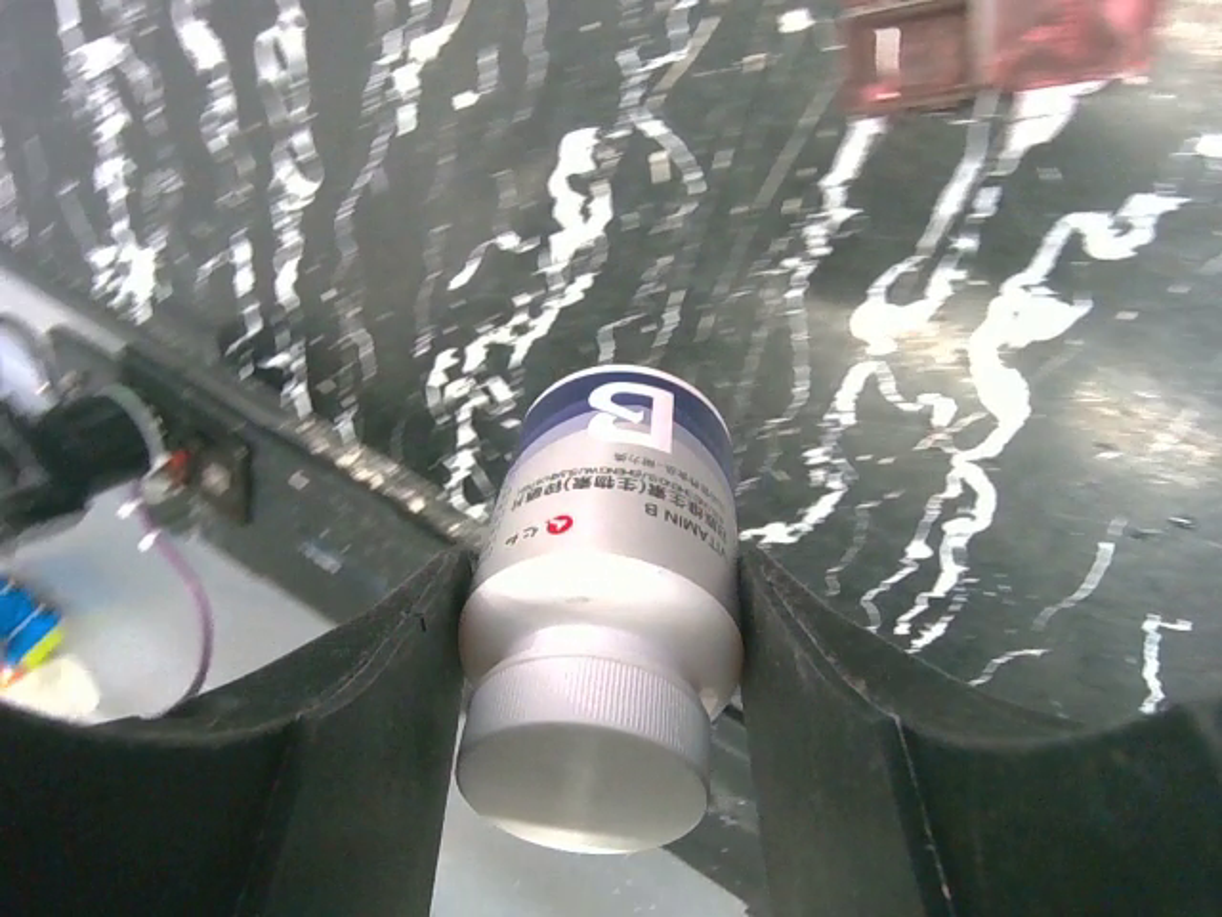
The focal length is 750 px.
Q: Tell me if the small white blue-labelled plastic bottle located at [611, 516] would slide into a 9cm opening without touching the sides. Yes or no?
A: Yes.
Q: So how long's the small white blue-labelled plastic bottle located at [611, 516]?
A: It measures roughly 9.3cm.
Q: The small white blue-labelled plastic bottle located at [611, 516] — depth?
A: Approximately 12.5cm.
